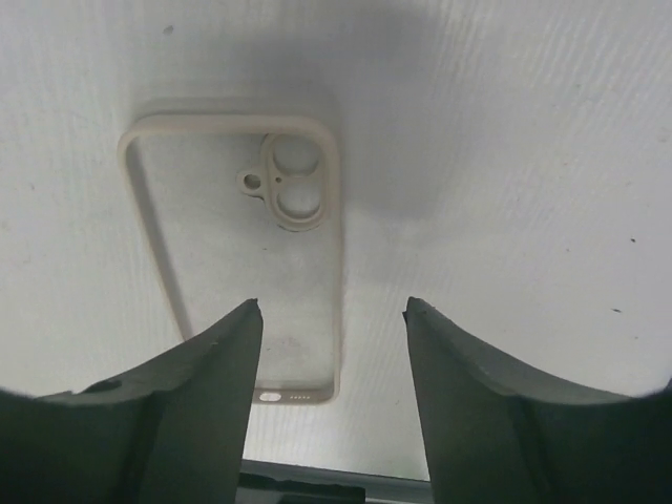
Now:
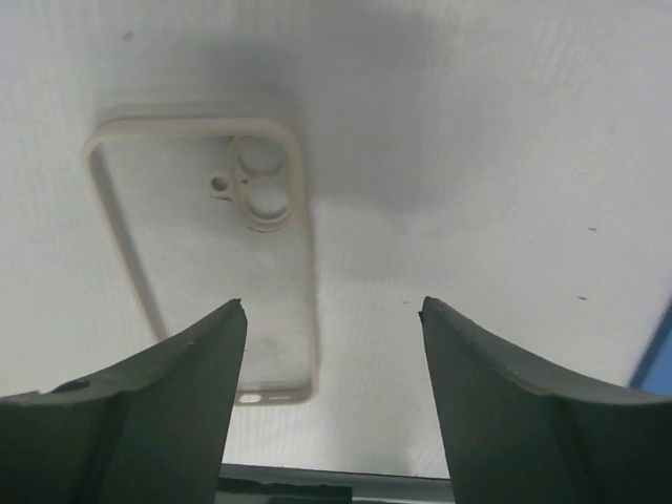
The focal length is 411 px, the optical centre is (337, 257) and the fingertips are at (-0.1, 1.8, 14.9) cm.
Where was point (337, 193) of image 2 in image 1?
[371, 195]
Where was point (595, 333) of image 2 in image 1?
[628, 346]
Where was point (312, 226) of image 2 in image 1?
[343, 227]
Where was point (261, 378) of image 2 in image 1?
[283, 377]
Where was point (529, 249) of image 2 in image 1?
[564, 258]
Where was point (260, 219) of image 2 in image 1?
[292, 219]
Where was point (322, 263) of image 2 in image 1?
[351, 264]
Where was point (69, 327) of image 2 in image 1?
[95, 319]
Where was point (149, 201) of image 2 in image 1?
[180, 196]
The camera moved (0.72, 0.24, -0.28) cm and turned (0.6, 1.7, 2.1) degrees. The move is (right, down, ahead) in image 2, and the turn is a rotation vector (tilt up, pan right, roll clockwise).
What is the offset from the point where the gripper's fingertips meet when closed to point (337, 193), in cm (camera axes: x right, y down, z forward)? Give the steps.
Same point in image 1: (371, 195)
Lens distortion: small
Corrected for the turn = (371, 195) rotated by (-0.6, -1.7, -2.1) degrees = (357, 199)
Disparity in x = 357 - 337 = 20 px
Pixels from centre = 357 - 337 = 20 px
Depth = (focal length * move right - pixels from centre * move ahead) / disparity = (411 * 0.72 - 20 * (-0.28)) / 20 = (295.92 - (-5.6)) / 20 = 301.52 / 20 = 15.1 cm
Right of the camera = (x - centre x) * depth / focal length = (337 - 337) * 15.1 / 411 = 0.0 cm
Down from the camera = (y - centre y) * depth / focal length = (193 - 257) * 15.1 / 411 = -2.4 cm
From the fingertips = (right, down, depth) - fingertips = (0.0, -2.4, 15.1) - (-0.1, 1.8, 14.9) = (0.1, -4.2, 0.2) cm
Is that point where the fingertips would close? no
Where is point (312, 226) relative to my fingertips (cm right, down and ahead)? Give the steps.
Same point in image 1: (343, 227)
Lens distortion: small
Corrected for the turn = (343, 227) rotated by (-0.6, -1.7, -2.1) degrees = (330, 231)
Disparity in x = 330 - 312 = 18 px
Pixels from centre = 330 - 337 = -7 px
Depth = (focal length * move right - pixels from centre * move ahead) / disparity = (411 * 0.72 - (-7) * (-0.28)) / 18 = (295.92 - 1.96) / 18 = 293.96 / 18 = 16.3 cm
Right of the camera = (x - centre x) * depth / focal length = (312 - 337) * 16.3 / 411 = -1.0 cm
Down from the camera = (y - centre y) * depth / focal length = (226 - 257) * 16.3 / 411 = -1.2 cm
From the fingertips = (right, down, depth) - fingertips = (-1.0, -1.2, 16.3) - (-0.1, 1.8, 14.9) = (-0.9, -3.0, 1.4) cm
Is that point where the fingertips would close? no
